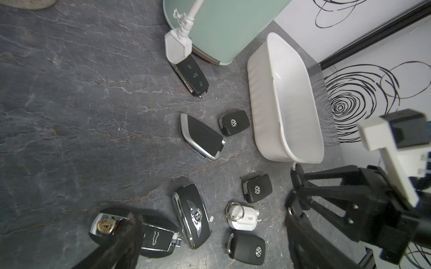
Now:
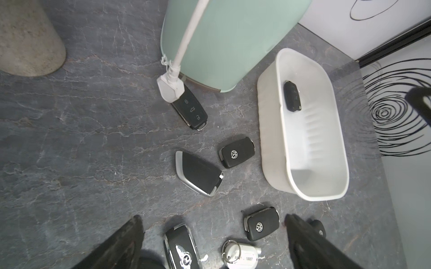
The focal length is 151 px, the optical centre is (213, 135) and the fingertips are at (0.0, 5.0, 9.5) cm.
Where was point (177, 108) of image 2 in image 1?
[180, 73]
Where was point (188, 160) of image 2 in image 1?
[193, 123]
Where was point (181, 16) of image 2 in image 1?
out of view
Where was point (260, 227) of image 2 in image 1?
[258, 190]
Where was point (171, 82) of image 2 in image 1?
[182, 37]
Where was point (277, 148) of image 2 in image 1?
[271, 116]
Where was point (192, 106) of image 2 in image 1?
[195, 72]
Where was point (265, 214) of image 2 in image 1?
[261, 179]
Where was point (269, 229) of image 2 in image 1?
[265, 193]
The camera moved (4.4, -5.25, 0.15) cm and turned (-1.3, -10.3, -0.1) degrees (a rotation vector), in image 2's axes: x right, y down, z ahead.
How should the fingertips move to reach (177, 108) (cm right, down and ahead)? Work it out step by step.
Match in image 1: (180, 73)
Lens distortion: small
Without the rotation = (180, 73) rotated by (1.3, 10.3, 0.1) degrees = (208, 70)
Parallax in y = 70 - 108 = -38 px
Pixels from centre = 70 - 135 = -65 px
Depth = (focal length · move down - pixels from centre · move ahead) / parallax = (151 · (-5.25) - (-65) · 0.15) / (-38) = (-792.75 - (-9.75)) / (-38) = -783 / (-38) = 20.6 cm
Right of the camera ≈ -4.9 cm
Down from the camera ≈ -3.4 cm
From the fingertips = (right, down, depth) - fingertips = (-4.9, -3.4, 20.6) - (0.0, 5.0, 9.5) = (-4.9, -8.4, 11.1) cm
Between the fingers? no
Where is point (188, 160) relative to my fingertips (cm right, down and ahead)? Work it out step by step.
Match in image 1: (193, 123)
Lens distortion: small
Without the rotation = (193, 123) rotated by (1.3, 10.3, 0.1) degrees = (220, 120)
Parallax in y = 120 - 160 = -40 px
Pixels from centre = 120 - 135 = -15 px
Depth = (focal length · move down - pixels from centre · move ahead) / parallax = (151 · (-5.25) - (-15) · 0.15) / (-40) = (-792.75 - (-2.25)) / (-40) = -790.5 / (-40) = 19.8 cm
Right of the camera ≈ -3.3 cm
Down from the camera ≈ 3.0 cm
From the fingertips = (right, down, depth) - fingertips = (-3.3, 3.0, 19.8) - (0.0, 5.0, 9.5) = (-3.3, -2.0, 10.3) cm
Between the fingers? no
